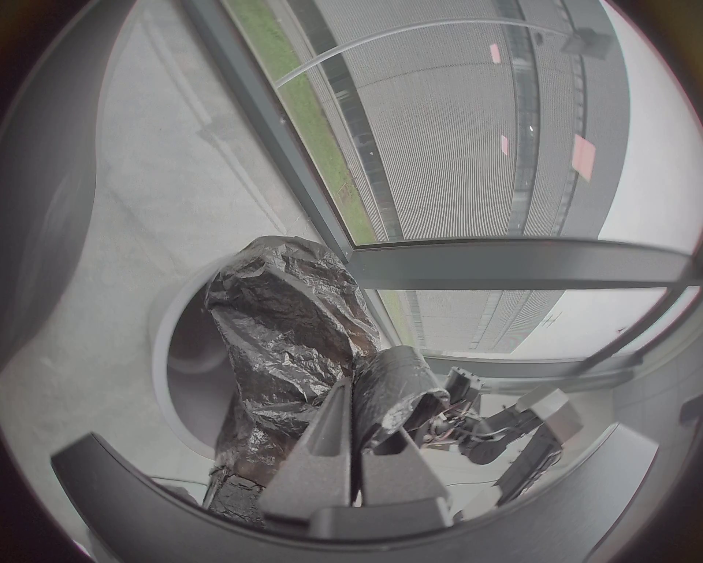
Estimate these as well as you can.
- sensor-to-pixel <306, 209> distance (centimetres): 55.6
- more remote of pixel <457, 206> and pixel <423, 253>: pixel <423, 253>
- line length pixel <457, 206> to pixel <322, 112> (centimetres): 45.6
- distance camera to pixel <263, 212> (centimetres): 42.8
